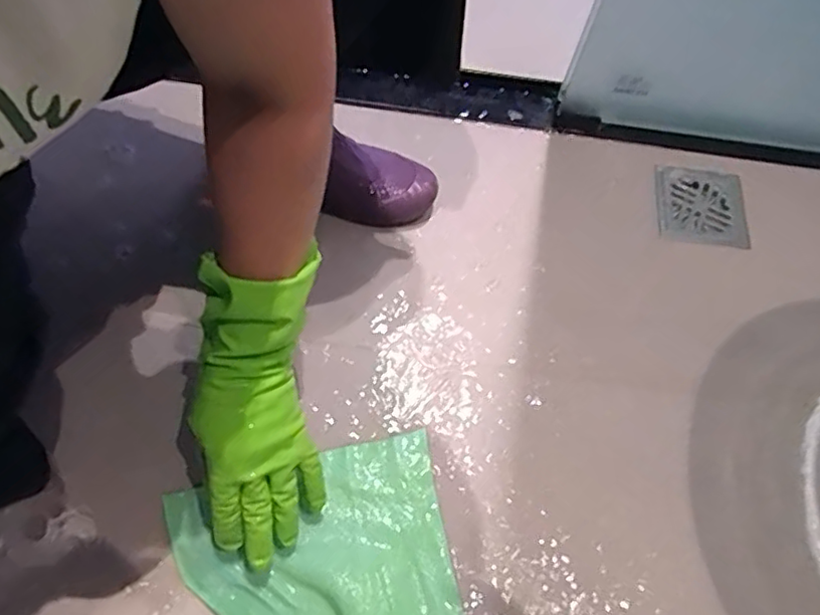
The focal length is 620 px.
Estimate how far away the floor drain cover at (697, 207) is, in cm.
69.4
